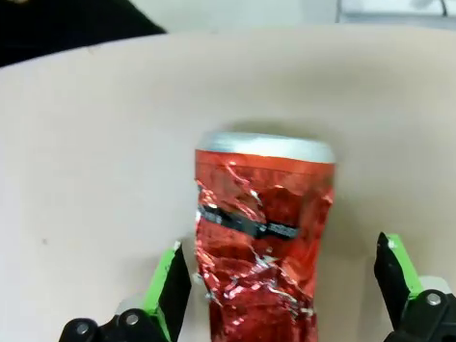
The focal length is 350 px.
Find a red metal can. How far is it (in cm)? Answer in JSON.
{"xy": [265, 185], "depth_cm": 11.1}
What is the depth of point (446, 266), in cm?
15.8
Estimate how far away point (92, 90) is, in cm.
15.3
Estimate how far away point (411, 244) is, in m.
0.157
